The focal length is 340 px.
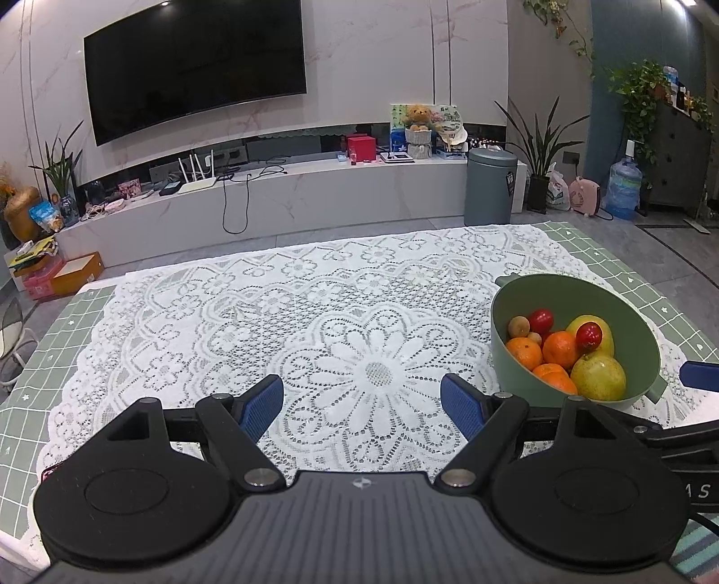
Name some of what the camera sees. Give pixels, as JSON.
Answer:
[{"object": "lace cloth", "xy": [313, 322]}]

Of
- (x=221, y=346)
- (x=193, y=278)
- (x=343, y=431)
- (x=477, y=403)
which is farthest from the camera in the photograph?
(x=193, y=278)

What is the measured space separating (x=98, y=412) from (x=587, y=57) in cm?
287.7

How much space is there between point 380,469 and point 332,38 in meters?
1.856

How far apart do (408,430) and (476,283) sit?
28.1 cm

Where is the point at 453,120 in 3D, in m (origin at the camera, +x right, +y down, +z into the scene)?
(0.516, -1.013, 1.646)

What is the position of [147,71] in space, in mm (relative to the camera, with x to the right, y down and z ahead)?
(-1101, -1175, 1149)

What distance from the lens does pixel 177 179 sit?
1.581m

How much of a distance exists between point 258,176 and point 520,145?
1560 mm

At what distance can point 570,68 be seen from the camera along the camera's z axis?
151.2cm

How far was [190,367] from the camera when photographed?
376mm

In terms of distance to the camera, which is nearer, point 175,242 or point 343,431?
point 343,431

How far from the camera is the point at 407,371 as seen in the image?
362 millimetres

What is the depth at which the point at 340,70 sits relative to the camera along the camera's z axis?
1.456m

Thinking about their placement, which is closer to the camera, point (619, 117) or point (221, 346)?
point (221, 346)

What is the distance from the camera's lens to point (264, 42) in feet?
4.018

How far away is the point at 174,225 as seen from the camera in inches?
59.62

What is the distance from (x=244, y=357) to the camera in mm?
390
